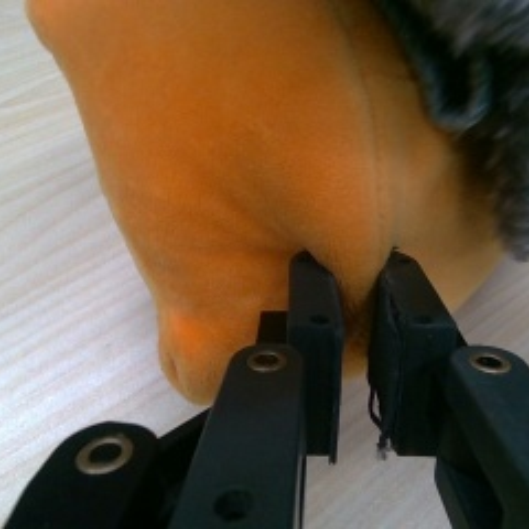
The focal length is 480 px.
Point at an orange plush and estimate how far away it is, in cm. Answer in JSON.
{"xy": [274, 153], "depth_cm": 10.4}
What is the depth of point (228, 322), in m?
0.11
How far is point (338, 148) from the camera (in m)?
0.10
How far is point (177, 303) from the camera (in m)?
0.11
